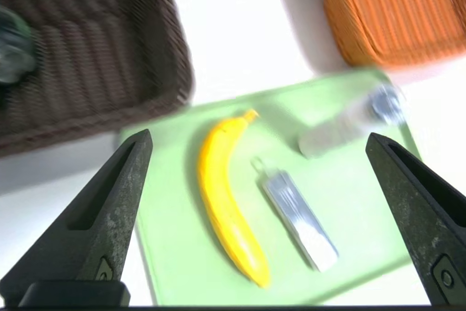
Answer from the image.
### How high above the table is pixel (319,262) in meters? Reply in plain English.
It's 0.016 metres up.

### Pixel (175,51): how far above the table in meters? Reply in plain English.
It's 0.103 metres up.

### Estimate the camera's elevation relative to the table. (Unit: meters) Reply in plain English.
It's 0.355 metres up.

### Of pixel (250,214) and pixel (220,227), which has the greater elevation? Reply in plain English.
It's pixel (220,227).

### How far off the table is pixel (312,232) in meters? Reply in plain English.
It's 0.016 metres up.

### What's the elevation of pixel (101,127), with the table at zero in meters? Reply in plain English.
Its height is 0.098 metres.

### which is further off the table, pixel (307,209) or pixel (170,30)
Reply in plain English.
Pixel (170,30) is higher.

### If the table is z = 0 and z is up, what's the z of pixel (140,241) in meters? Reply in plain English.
Its height is 0.000 metres.

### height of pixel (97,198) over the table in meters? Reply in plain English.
Its height is 0.263 metres.

